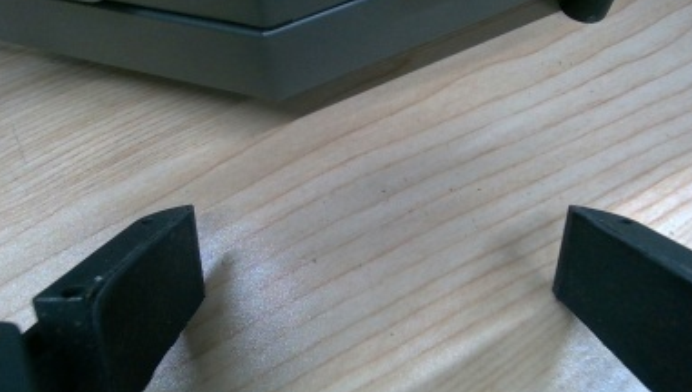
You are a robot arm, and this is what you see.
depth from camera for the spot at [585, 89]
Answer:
I'd say 19 cm.
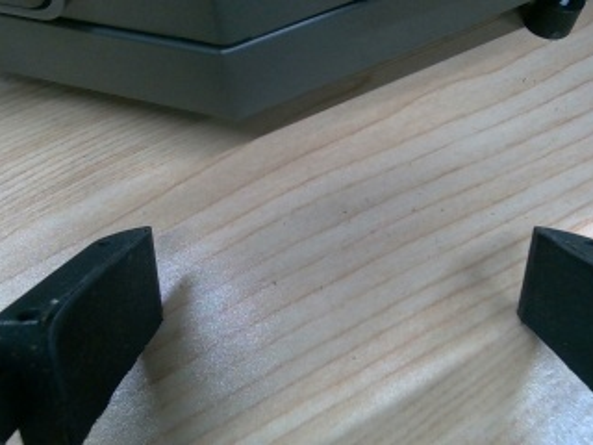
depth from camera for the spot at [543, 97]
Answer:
I'd say 18 cm.
